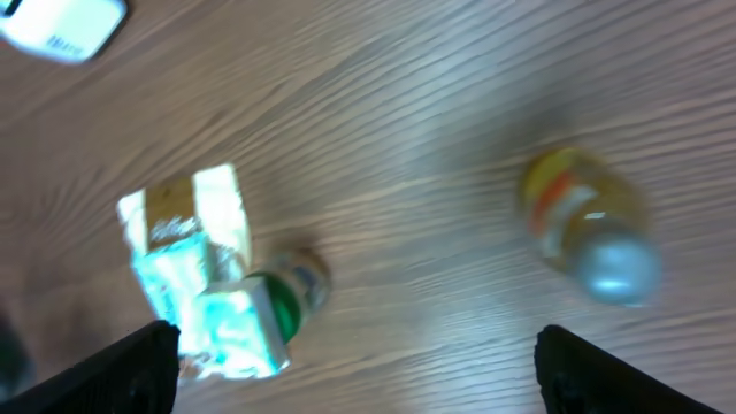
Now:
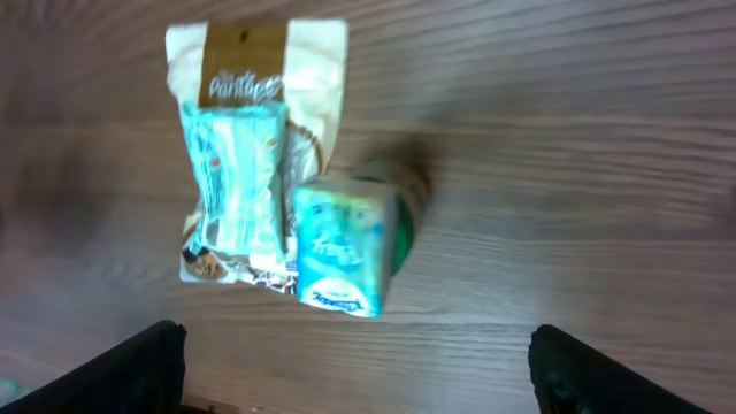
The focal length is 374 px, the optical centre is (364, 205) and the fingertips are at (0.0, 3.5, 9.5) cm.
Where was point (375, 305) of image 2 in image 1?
[273, 364]
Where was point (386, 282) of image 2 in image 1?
[277, 345]
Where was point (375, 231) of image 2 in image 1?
[250, 312]
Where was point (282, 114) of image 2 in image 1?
[203, 239]
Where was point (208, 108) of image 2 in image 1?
[153, 250]
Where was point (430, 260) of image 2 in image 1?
[346, 316]
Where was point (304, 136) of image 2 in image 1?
[224, 250]
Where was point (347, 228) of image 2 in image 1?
[232, 315]
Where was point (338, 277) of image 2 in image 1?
[239, 351]
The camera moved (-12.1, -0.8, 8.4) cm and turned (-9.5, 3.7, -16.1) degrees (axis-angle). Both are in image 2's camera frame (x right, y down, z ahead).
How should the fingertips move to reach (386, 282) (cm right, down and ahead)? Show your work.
Match in image 1: (277, 345)
Lens distortion: small
Without the rotation = (277, 345) rotated by (9.5, -3.7, 16.1) degrees = (229, 249)
Parallax in x = 229 - 386 = -157 px
Pixels from centre = 229 - 364 = -135 px
Depth = (focal length · move right - pixels from centre · move ahead) / parallax = (374 · (-12.1) - (-135) · 8.4) / (-157) = (-4525.4 - (-1134)) / (-157) = -3391.4 / (-157) = 21.6 cm
Right of the camera = (x - centre x) · depth / focal length = (386 - 364) · 21.6 / 374 = 1.3 cm
Down from the camera = (y - centre y) · depth / focal length = (282 - 205) · 21.6 / 374 = 4.4 cm
From the fingertips = (right, down, depth) - fingertips = (1.3, 4.4, 21.6) - (0.0, 3.5, 9.5) = (1.3, 0.9, 12.1) cm
Between the fingers? no
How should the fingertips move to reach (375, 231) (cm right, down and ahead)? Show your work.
Match in image 1: (250, 312)
Lens distortion: small
Without the rotation = (250, 312) rotated by (9.5, -3.7, 16.1) degrees = (210, 211)
Parallax in x = 210 - 375 = -165 px
Pixels from centre = 210 - 364 = -154 px
Depth = (focal length · move right - pixels from centre · move ahead) / parallax = (374 · (-12.1) - (-154) · 8.4) / (-165) = (-4525.4 - (-1293.6)) / (-165) = -3231.8 / (-165) = 19.6 cm
Right of the camera = (x - centre x) · depth / focal length = (375 - 364) · 19.6 / 374 = 0.6 cm
Down from the camera = (y - centre y) · depth / focal length = (231 - 205) · 19.6 / 374 = 1.4 cm
From the fingertips = (right, down, depth) - fingertips = (0.6, 1.4, 19.6) - (0.0, 3.5, 9.5) = (0.6, -2.1, 10.1) cm
Between the fingers? no
